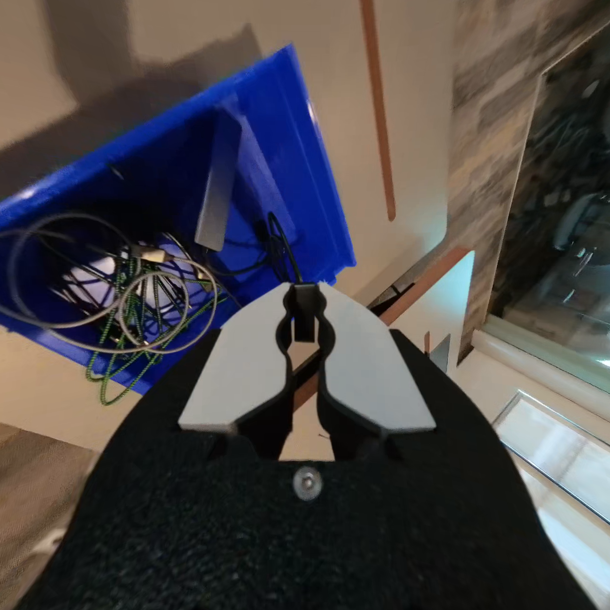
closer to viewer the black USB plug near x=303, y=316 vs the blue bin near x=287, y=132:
The black USB plug
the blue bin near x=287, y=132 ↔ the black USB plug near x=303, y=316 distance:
20.6 centimeters
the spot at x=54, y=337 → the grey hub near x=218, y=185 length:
19.7 centimeters
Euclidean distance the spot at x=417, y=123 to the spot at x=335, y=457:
74.2 centimeters
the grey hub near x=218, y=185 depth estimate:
24.2 centimeters
